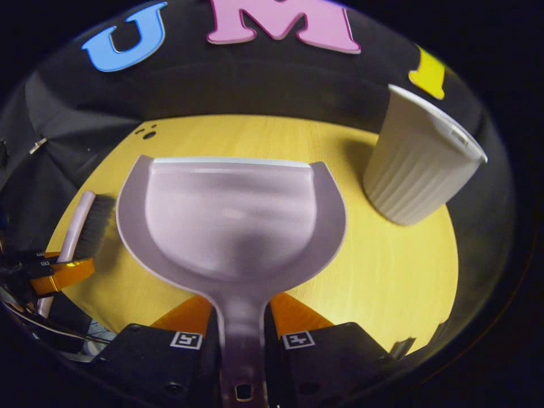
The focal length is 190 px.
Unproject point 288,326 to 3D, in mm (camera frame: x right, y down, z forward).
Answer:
(12, 71, 73)

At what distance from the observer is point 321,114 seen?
44.8 cm

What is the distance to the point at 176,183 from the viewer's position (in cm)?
15.6

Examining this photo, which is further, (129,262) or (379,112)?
(379,112)

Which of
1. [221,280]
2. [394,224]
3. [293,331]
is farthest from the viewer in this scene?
[394,224]

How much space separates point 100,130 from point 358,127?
0.864 meters

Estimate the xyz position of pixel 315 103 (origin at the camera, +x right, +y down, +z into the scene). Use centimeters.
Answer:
(13.2, -30.6, 41.6)

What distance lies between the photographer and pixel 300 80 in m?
0.345

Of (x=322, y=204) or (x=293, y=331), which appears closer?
(x=293, y=331)

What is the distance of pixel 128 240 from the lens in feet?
0.314

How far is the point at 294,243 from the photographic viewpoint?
0.154 meters

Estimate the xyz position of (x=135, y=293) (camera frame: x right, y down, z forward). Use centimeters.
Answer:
(-17.2, 13.4, 15.9)

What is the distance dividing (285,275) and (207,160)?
0.137m

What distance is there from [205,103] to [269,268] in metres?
0.527

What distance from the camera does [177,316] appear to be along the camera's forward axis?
0.236 feet

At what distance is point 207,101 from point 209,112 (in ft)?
0.155

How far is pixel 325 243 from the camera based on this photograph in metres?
0.140

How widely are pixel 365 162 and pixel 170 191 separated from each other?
1.286 feet

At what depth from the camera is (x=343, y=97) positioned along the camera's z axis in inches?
14.79

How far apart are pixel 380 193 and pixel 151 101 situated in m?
0.647

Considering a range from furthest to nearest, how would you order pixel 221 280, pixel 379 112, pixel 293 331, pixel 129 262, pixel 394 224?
1. pixel 379 112
2. pixel 394 224
3. pixel 129 262
4. pixel 221 280
5. pixel 293 331

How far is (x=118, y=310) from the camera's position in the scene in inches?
5.12

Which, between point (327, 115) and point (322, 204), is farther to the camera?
point (327, 115)
